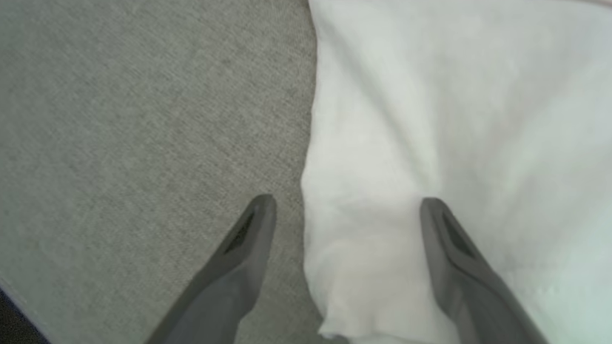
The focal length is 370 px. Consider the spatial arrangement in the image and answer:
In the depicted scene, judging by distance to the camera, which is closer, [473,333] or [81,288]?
[473,333]

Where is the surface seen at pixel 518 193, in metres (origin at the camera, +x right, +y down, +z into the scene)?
(0.055, 0.006, 0.090)

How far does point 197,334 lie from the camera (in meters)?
0.07

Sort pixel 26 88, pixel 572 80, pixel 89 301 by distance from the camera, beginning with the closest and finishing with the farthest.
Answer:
pixel 572 80 → pixel 89 301 → pixel 26 88

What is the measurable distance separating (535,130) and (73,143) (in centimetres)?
16.0

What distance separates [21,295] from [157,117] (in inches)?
3.39

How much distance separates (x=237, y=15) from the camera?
140 millimetres

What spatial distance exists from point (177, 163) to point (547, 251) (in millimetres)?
118

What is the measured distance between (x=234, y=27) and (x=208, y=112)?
3.4cm

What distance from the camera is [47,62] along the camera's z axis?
0.515 ft

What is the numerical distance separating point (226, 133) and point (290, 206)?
3.6 cm

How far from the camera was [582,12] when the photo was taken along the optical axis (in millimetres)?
92

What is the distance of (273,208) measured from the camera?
10.4 cm

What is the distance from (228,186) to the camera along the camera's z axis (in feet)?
0.41

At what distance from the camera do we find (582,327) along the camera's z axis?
0.271ft

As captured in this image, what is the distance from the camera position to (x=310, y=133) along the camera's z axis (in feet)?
0.41

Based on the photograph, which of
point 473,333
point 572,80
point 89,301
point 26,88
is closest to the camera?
point 473,333

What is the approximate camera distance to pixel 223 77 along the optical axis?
136 mm

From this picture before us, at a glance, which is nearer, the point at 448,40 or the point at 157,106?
the point at 448,40

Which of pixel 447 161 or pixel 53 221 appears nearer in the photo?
pixel 447 161

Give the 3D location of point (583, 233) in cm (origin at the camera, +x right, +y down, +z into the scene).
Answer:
(6.8, 1.5, 8.4)

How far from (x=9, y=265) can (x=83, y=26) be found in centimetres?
10.1

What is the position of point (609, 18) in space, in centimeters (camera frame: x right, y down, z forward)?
(8.2, -4.2, 9.0)
